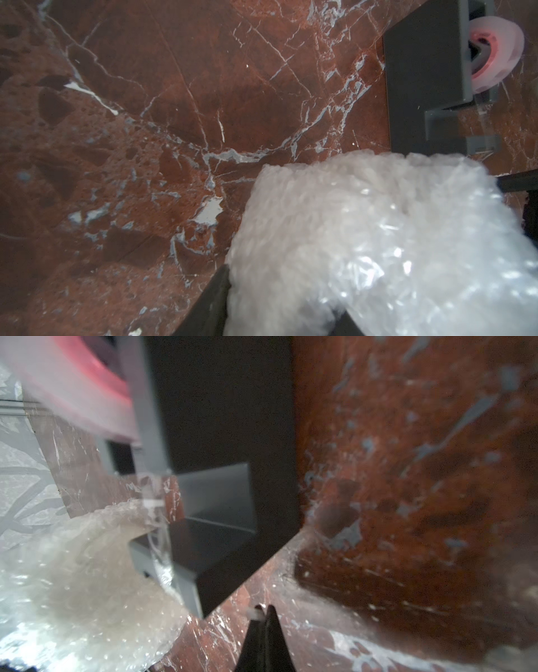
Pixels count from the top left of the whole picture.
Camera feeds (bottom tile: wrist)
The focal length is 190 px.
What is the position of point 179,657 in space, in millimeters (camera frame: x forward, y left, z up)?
(272, 120, -205)

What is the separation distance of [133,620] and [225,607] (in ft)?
0.211

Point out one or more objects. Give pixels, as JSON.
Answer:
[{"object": "dispenser", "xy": [221, 452]}]

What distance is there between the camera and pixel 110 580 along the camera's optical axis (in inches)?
4.95

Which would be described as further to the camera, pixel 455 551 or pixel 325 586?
pixel 325 586

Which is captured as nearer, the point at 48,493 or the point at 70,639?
the point at 70,639

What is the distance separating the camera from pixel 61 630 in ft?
0.340

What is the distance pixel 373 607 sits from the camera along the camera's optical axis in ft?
0.265

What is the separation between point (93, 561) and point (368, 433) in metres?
0.164

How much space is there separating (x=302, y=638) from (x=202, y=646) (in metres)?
0.150

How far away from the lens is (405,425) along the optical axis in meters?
0.059

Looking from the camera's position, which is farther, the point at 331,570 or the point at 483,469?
the point at 331,570

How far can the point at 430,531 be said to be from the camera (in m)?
0.062

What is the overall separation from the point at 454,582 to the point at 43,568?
18.7 cm

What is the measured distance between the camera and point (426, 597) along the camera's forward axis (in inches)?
2.67

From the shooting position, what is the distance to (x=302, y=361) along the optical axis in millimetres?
71

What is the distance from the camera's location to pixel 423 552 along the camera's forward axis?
65mm

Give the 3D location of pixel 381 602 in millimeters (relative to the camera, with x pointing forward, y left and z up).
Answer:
(78, -49, -38)
